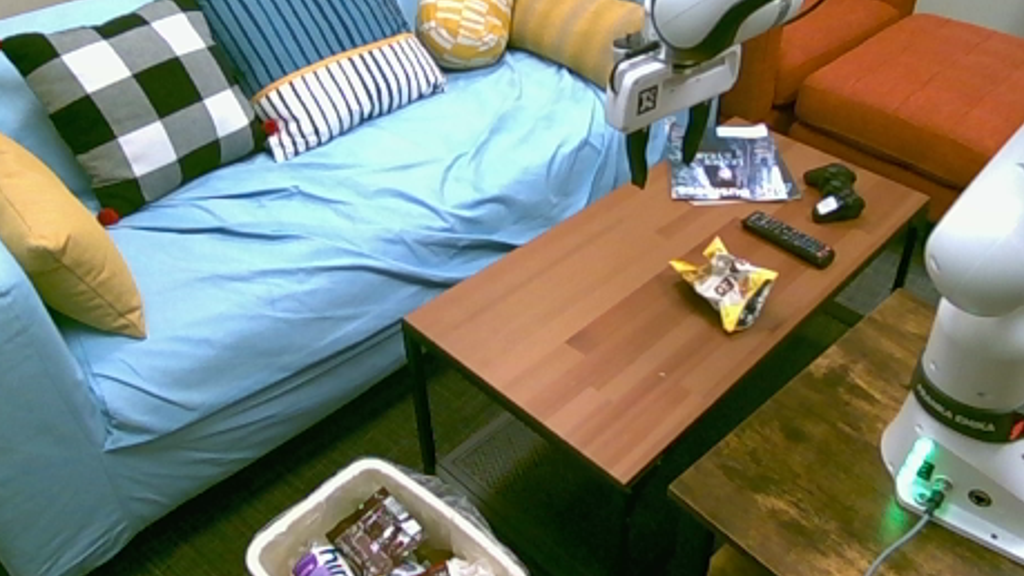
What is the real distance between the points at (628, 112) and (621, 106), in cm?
1.2
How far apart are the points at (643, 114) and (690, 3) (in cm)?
20.8
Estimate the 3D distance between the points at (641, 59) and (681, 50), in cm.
13.6
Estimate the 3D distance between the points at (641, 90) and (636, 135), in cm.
7.0
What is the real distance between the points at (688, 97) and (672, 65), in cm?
6.0
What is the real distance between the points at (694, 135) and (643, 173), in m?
0.093
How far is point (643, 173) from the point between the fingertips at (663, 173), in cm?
5.7
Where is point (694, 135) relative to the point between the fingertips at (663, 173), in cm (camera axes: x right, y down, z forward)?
3.9, -4.8, -1.0
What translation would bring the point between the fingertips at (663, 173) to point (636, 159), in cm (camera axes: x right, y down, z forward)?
-3.8, -1.4, -5.4
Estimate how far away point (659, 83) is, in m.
1.014
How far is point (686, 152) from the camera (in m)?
1.146
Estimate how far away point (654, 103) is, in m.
1.022
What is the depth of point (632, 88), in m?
0.982
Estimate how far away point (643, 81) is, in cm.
98.9
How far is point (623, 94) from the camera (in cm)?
98.4
